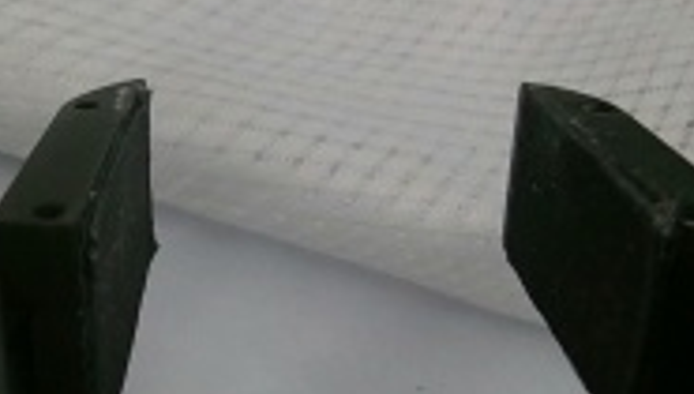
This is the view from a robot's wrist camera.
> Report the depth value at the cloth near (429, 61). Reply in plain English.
213 mm, roughly.
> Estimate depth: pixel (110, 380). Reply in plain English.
That's 83 mm.
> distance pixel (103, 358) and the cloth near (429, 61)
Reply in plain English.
Somewhere around 150 mm.
